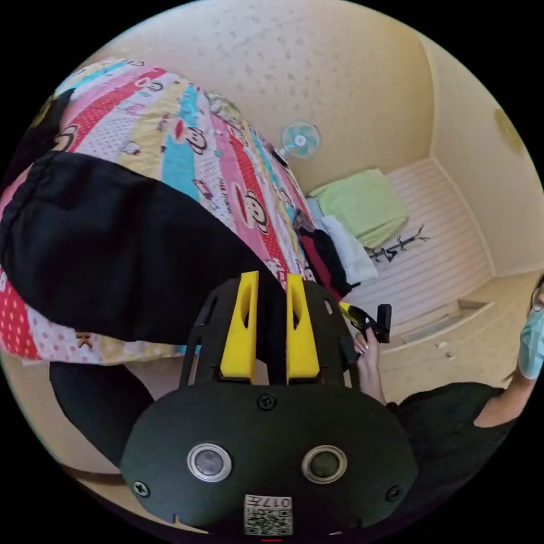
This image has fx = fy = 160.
- pixel (225, 144) camera depth (cm): 55.4
- pixel (286, 135) camera depth (cm): 105.6
- pixel (396, 191) camera depth (cm): 176.9
- pixel (330, 190) camera depth (cm): 194.3
